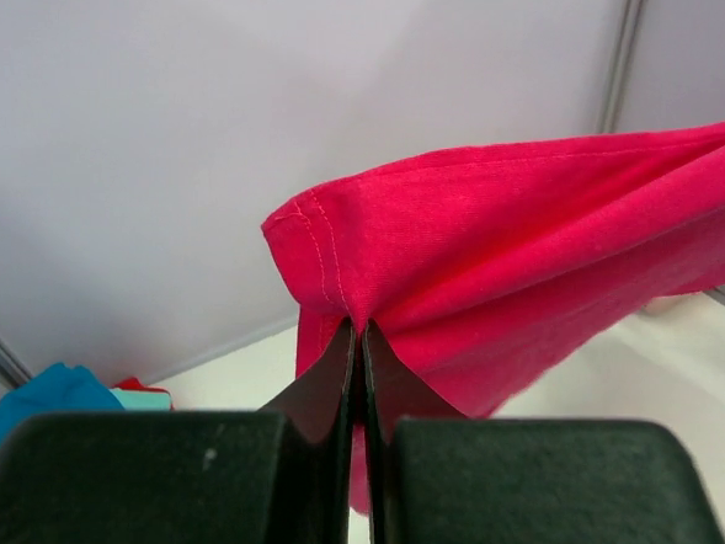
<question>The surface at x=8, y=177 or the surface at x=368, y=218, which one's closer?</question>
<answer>the surface at x=368, y=218</answer>
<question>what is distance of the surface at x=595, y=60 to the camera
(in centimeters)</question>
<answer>roughly 92 centimeters</answer>
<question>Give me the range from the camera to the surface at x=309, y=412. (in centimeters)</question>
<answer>roughly 8 centimeters</answer>
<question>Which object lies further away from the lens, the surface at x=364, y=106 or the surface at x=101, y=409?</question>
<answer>the surface at x=364, y=106</answer>
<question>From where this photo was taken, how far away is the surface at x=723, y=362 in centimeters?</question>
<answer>roughly 75 centimeters</answer>
